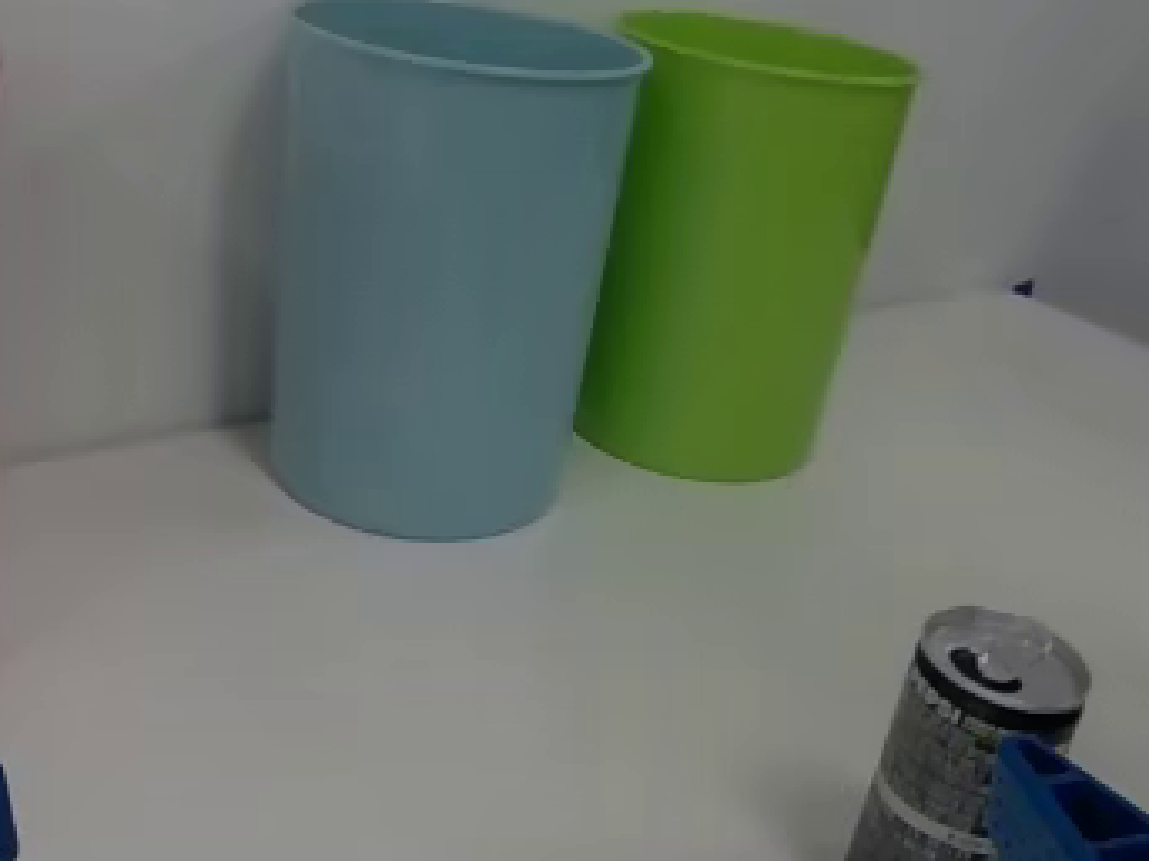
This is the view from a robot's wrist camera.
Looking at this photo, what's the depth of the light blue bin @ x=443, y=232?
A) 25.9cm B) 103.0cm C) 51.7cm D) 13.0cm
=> C
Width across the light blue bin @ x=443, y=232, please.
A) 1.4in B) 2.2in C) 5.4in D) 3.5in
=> C
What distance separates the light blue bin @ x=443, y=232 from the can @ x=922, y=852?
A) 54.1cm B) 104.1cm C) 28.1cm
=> C
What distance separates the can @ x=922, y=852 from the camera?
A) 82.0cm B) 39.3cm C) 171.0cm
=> B
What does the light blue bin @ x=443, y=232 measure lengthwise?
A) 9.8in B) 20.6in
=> A
